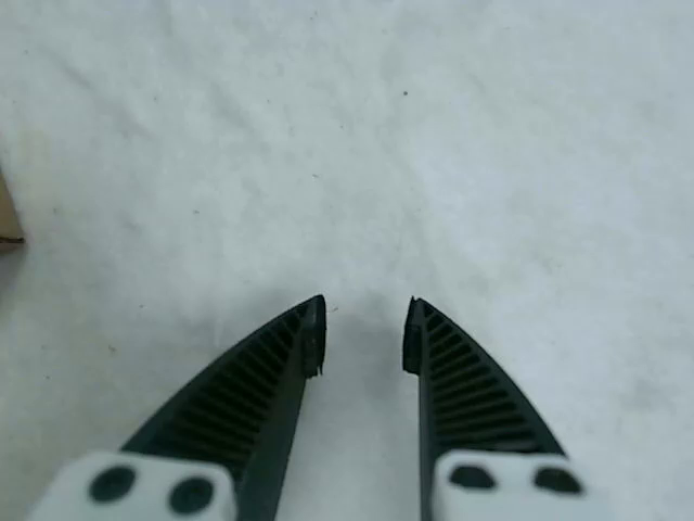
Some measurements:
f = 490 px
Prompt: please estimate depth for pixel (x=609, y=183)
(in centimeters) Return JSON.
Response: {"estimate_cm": 14.3}

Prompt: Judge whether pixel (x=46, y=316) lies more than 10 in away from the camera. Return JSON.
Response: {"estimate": false}

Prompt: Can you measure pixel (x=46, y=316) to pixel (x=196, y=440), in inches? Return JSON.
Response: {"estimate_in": 3.6}

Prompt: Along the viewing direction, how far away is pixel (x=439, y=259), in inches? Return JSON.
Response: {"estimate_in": 5.7}

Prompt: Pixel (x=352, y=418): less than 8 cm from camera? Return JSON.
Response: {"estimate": false}

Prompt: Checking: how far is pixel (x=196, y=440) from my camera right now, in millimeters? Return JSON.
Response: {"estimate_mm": 86}

